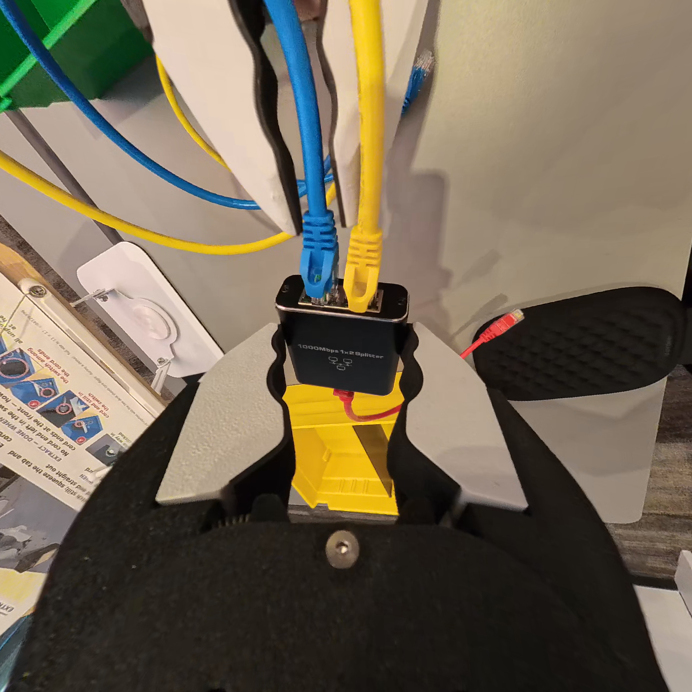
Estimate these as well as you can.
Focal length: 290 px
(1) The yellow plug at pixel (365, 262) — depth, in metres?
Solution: 0.10 m or so.
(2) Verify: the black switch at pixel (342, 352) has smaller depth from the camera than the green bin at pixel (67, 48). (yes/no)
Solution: yes
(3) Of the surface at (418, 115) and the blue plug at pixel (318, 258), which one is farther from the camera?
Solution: It's the surface at (418, 115).
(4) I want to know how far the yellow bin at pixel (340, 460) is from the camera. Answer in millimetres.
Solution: I'd estimate 555 mm.
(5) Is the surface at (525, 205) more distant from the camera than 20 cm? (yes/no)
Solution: yes
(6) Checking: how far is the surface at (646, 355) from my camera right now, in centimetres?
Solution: I'd say 29 cm.
